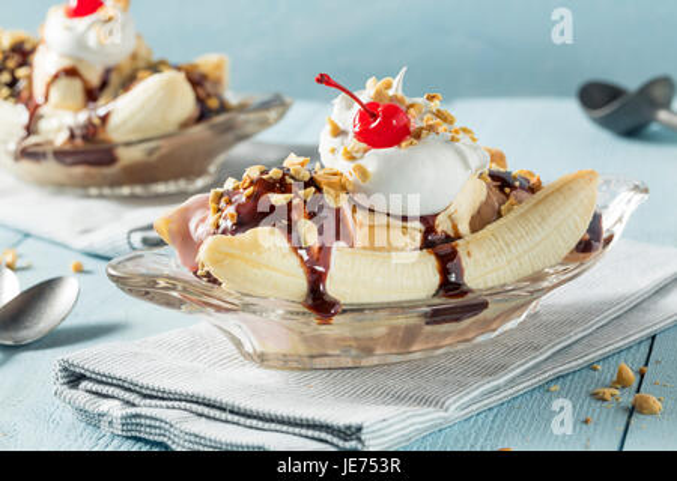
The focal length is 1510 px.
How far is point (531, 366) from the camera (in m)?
0.59
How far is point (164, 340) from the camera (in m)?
0.62
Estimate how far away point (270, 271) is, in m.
0.57
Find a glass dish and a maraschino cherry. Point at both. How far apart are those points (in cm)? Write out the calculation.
Glass dish: at (361, 322), depth ≈ 57.2 cm
Maraschino cherry: at (375, 119), depth ≈ 59.7 cm
Offset across the image ≈ 7.9 cm
Depth offset = 59.7 − 57.2 = 2.5 cm
Straight-line distance = √(offset across the image² + depth offset²) = √(7.9² + 2.5²) = 8.3 cm
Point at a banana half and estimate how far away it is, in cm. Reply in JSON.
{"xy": [412, 269], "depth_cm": 57.6}
